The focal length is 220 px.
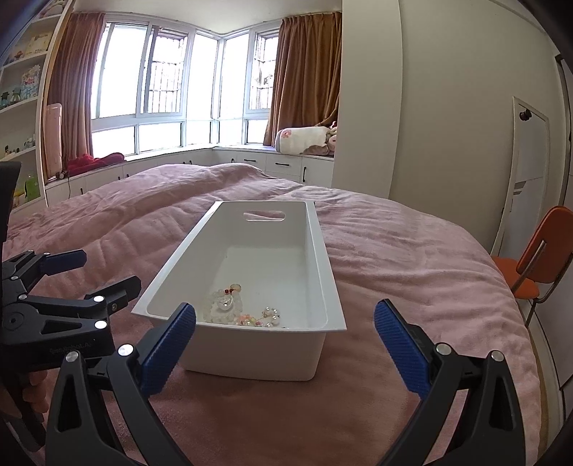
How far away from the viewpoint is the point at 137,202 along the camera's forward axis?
1.770 feet

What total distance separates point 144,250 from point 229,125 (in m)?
2.86

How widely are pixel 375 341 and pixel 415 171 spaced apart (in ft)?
4.04

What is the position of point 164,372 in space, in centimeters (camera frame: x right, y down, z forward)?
(-4.9, 5.6, 6.6)

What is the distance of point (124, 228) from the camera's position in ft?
1.43

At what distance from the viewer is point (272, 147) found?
2.25m

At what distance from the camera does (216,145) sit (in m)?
2.42

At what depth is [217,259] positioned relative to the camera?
1.218 ft

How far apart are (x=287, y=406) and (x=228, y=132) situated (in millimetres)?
3160

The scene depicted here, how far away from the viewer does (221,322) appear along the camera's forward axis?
0.27 metres

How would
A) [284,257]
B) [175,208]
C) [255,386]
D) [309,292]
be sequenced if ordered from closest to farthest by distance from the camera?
[255,386] → [309,292] → [284,257] → [175,208]

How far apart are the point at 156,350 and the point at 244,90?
301.6cm

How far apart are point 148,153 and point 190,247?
2183mm

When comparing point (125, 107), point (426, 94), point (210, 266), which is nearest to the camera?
point (210, 266)

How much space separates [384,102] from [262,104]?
1873mm

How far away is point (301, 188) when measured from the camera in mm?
909

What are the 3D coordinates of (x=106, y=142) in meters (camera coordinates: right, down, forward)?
(-1.834, -0.940, 1.574)

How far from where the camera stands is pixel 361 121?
3.788 ft

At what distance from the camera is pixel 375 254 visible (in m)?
0.42

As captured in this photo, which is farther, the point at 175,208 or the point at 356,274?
the point at 175,208

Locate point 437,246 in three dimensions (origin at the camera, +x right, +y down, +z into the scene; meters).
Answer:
(0.377, 0.031, 0.459)

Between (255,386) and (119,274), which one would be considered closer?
(255,386)

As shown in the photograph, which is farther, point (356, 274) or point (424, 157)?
point (424, 157)
